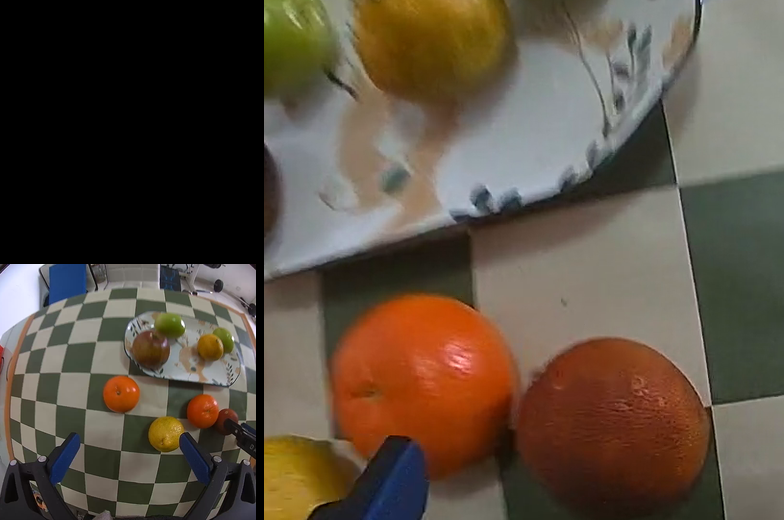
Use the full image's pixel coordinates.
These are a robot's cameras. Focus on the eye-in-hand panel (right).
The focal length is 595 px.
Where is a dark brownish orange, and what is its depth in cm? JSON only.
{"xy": [609, 425], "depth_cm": 15.1}
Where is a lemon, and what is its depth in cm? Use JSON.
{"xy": [274, 490], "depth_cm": 17.8}
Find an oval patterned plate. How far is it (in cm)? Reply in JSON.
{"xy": [539, 155], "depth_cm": 20.4}
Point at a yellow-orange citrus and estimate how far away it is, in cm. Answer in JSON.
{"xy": [429, 24], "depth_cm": 17.9}
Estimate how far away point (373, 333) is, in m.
0.177
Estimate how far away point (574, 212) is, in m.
0.212
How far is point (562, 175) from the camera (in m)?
0.189
